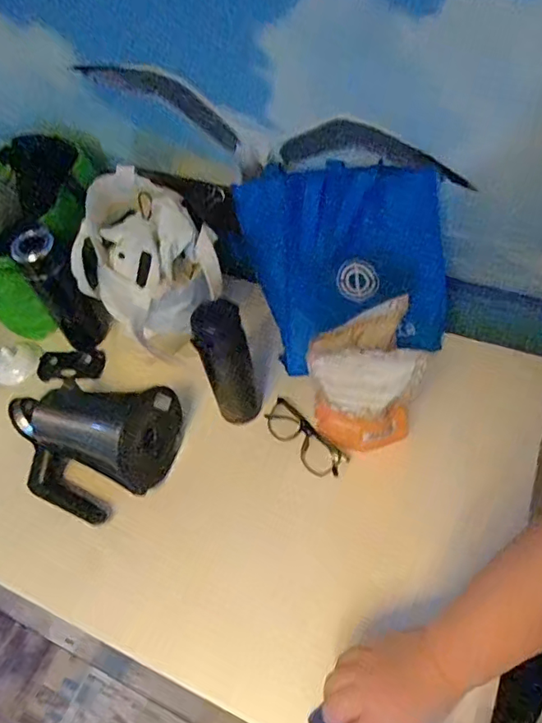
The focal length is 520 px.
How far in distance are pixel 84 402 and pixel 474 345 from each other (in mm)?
610

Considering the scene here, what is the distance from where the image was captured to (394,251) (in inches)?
30.24

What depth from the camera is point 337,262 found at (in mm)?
769

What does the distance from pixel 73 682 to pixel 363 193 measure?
49.91 inches

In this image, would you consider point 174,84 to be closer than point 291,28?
No

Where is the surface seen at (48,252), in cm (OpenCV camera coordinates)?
(-30.2, -14.8, 70.4)

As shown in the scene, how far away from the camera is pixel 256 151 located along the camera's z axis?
0.75 metres

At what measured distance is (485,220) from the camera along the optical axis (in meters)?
0.71

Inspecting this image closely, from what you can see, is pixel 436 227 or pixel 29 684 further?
pixel 29 684

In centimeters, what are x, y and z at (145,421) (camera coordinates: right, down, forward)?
(-16.6, 8.0, 68.8)

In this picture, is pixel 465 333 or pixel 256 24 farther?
pixel 465 333

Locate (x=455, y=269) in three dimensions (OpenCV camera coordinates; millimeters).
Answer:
(275, -138, 773)

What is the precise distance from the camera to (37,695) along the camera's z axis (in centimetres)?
121.9

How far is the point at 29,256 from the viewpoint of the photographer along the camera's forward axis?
69.8 cm

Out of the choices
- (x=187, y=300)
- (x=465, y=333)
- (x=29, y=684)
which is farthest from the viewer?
(x=29, y=684)

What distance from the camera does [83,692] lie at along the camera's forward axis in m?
1.22

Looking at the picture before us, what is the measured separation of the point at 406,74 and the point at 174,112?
1.141 ft

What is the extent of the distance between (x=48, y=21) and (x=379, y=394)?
0.65 meters

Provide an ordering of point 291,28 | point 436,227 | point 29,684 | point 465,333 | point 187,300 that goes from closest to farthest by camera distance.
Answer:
1. point 291,28
2. point 187,300
3. point 436,227
4. point 465,333
5. point 29,684

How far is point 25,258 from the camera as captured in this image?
0.70 meters

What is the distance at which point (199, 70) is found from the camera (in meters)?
0.67

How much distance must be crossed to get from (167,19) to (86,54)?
0.517ft

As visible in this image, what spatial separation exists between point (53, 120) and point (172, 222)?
1.147ft
